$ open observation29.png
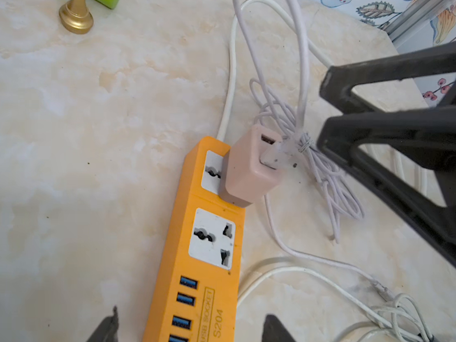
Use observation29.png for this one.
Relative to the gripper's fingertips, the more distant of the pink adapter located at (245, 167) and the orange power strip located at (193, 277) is the pink adapter.
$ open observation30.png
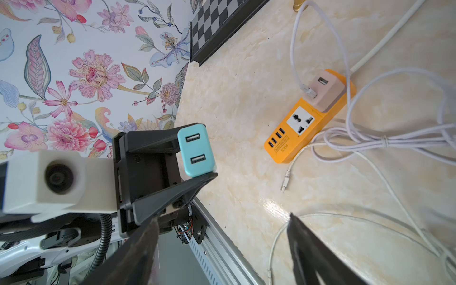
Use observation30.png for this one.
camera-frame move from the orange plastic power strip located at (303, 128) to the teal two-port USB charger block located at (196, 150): 6.0 in to the left, 0.9 in down and 5.2 in back
